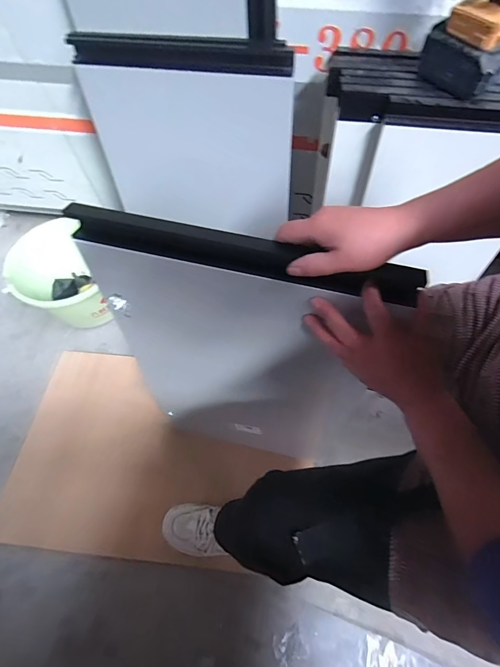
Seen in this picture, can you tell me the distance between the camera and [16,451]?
106.3cm

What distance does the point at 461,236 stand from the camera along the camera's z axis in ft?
1.133

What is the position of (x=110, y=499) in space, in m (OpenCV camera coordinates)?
(-0.336, 0.402, 0.942)

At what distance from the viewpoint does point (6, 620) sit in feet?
2.778

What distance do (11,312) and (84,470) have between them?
1.966ft

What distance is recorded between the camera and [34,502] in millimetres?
901

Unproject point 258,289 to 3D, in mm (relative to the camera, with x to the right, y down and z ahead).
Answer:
(13, -54, 422)

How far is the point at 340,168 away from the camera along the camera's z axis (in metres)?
0.709

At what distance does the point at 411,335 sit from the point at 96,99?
730 mm

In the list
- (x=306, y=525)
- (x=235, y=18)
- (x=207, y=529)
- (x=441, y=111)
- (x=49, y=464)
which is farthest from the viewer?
(x=49, y=464)

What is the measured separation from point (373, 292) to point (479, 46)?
17.30 inches

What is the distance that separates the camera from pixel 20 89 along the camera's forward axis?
84.6 cm

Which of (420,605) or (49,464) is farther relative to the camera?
(49,464)

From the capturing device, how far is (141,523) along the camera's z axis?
3.054 feet

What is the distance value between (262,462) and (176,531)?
276 mm

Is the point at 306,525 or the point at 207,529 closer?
the point at 306,525

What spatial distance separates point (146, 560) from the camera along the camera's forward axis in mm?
892

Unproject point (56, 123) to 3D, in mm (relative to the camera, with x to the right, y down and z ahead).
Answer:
(-478, -529, 908)

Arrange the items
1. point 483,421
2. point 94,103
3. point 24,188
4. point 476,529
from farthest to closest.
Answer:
point 24,188, point 94,103, point 483,421, point 476,529

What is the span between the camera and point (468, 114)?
1.757 feet

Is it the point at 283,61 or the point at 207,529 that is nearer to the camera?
the point at 283,61

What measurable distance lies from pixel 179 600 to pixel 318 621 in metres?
0.311

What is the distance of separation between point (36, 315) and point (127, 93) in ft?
2.535
